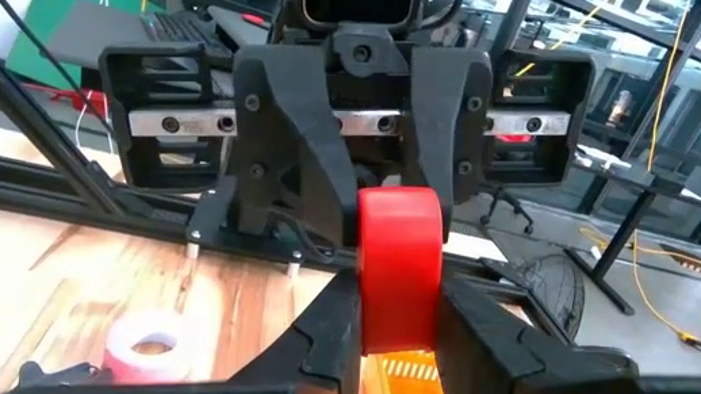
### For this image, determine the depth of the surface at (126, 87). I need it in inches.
Roughly 6.4 in.

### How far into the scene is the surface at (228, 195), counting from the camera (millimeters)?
Its depth is about 540 mm.

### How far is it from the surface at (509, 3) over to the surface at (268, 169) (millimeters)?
Straight line: 3901 mm.

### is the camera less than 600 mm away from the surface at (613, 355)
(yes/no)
Yes.

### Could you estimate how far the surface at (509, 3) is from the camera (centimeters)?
350.1 cm, roughly.

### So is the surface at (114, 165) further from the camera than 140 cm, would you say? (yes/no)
No.

